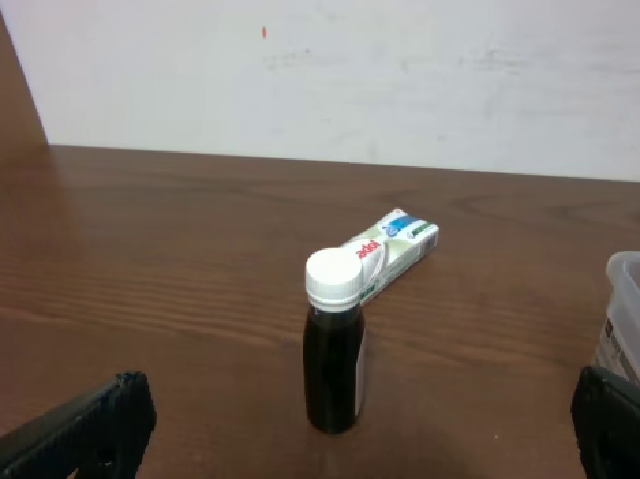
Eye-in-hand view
**Question:** In which direction and by how much should the end effector translate sideways to align with the white cap? Tell me briefly.
**Answer:** Something like 0.007 meters left.

**Question:** In which direction and by how much should the end effector translate sideways to align with the dark bottle? Tell me briefly.
**Answer:** Something like 0.008 meters left.

**Question:** How far does the hand need to go straight ahead to be even with the dark bottle? Tell me briefly.
**Answer:** About 0.119 meters along the axis.

**Question:** what depth is the white cap at
Tell me briefly.
**Answer:** 0.226 meters, roughly.

